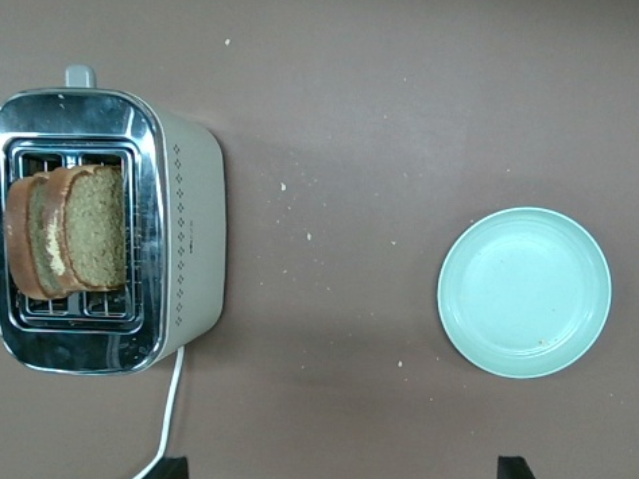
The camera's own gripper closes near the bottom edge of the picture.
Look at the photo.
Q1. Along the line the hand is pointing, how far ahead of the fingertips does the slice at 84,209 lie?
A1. 10.5 in.

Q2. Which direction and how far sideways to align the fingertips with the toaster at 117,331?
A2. 8.6 in to the left.

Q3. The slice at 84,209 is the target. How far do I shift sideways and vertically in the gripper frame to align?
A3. 9.0 in to the left, 3.4 in up.

